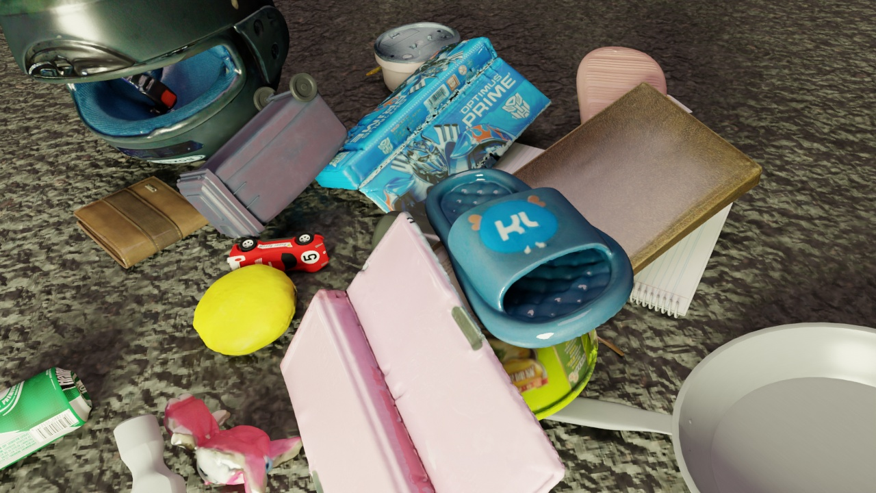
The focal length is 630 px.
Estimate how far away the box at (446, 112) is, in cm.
69.6
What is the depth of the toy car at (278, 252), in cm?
60.6
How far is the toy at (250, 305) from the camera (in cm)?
56.1
